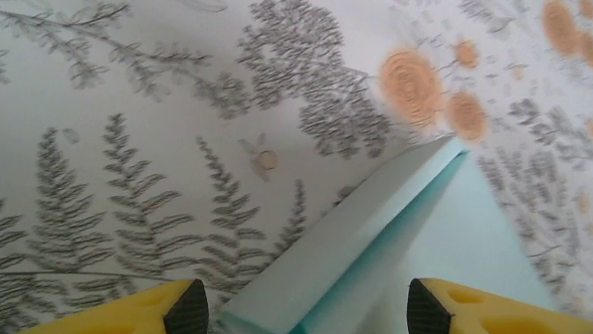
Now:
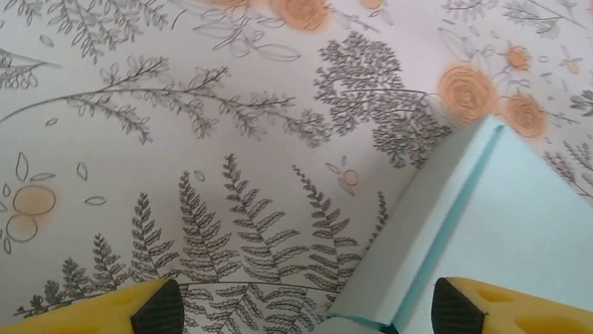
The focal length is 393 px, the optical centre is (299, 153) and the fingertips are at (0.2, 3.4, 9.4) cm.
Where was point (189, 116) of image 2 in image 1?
[67, 57]
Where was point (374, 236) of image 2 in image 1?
[287, 231]
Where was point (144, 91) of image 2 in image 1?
[4, 14]
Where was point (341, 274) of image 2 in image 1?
[240, 271]
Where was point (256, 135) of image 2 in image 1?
[156, 94]
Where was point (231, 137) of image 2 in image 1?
[122, 92]
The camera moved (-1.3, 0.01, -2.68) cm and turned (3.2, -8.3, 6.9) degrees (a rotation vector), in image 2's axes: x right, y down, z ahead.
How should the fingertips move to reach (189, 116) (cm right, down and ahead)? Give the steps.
In image 1: (67, 57)
Lens distortion: small
Corrected for the turn = (67, 57) rotated by (-3.2, 8.3, -6.9) degrees = (132, 109)
Parallax in x = 132 - 189 = -57 px
Pixels from centre = 132 - 299 = -167 px
Depth = (focal length * move right - pixels from centre * move ahead) / parallax = (393 * (-1.3) - (-167) * (-2.68)) / (-57) = (-510.9 - 447.56) / (-57) = -958.46 / (-57) = 16.8 cm
Right of the camera = (x - centre x) * depth / focal length = (189 - 299) * 16.8 / 393 = -4.7 cm
Down from the camera = (y - centre y) * depth / focal length = (116 - 153) * 16.8 / 393 = -1.6 cm
From the fingertips = (right, down, depth) - fingertips = (-4.7, -1.6, 16.8) - (0.2, 3.4, 9.4) = (-4.9, -5.0, 7.4) cm
Between the fingers? no
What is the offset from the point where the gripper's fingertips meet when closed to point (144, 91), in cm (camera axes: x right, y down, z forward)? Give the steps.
In image 1: (4, 14)
Lens distortion: small
Corrected for the turn = (4, 14) rotated by (-3.2, 8.3, -6.9) degrees = (77, 79)
Parallax in x = 77 - 144 = -67 px
Pixels from centre = 77 - 299 = -222 px
Depth = (focal length * move right - pixels from centre * move ahead) / parallax = (393 * (-1.3) - (-222) * (-2.68)) / (-67) = (-510.9 - 594.96) / (-67) = -1105.86 / (-67) = 16.5 cm
Right of the camera = (x - centre x) * depth / focal length = (144 - 299) * 16.5 / 393 = -6.5 cm
Down from the camera = (y - centre y) * depth / focal length = (91 - 153) * 16.5 / 393 = -2.6 cm
From the fingertips = (right, down, depth) - fingertips = (-6.5, -2.6, 16.5) - (0.2, 3.4, 9.4) = (-6.7, -6.0, 7.1) cm
Between the fingers? no
